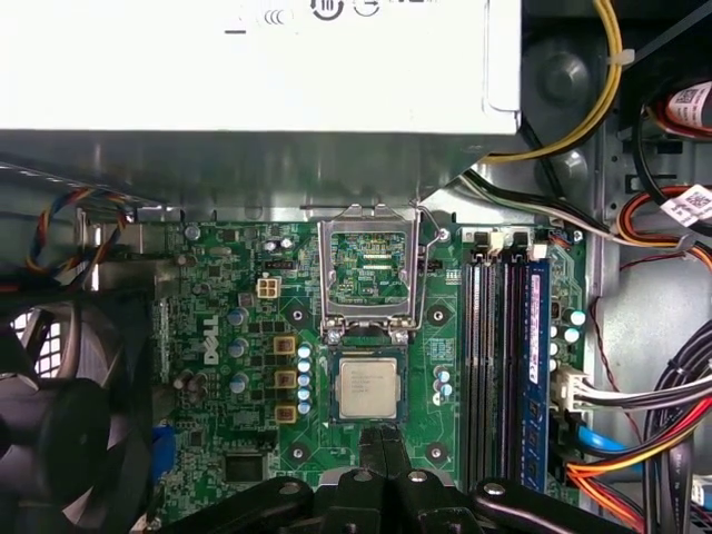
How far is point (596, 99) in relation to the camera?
0.24 metres

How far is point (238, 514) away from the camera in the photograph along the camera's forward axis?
0.294ft

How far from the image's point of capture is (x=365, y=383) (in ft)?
0.76

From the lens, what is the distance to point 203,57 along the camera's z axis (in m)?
0.09

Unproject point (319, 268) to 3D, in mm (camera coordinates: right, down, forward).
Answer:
(-20, -2, 236)

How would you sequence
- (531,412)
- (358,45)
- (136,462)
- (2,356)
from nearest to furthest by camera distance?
(358,45), (2,356), (136,462), (531,412)

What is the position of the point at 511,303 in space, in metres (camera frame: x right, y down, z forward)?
(0.082, 0.016, 0.232)

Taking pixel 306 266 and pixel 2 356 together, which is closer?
pixel 2 356

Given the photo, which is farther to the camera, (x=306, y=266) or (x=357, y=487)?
(x=306, y=266)

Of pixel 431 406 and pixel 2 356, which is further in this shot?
pixel 431 406

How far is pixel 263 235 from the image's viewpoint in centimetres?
23.4

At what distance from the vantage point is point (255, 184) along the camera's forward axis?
0.543 feet

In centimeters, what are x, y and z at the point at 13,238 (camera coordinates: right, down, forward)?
(-11.8, -1.2, 15.0)

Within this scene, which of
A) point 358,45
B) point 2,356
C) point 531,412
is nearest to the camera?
point 358,45

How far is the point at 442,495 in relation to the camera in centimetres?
9.7

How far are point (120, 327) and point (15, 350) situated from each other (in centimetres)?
4.5

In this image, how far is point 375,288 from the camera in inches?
9.31

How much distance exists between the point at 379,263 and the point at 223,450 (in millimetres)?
132

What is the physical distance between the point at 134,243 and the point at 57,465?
4.21 inches

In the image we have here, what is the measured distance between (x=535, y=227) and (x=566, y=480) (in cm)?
12.9

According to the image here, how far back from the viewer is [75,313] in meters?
0.15

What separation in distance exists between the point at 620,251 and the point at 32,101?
271 mm

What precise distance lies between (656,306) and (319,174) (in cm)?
22.1
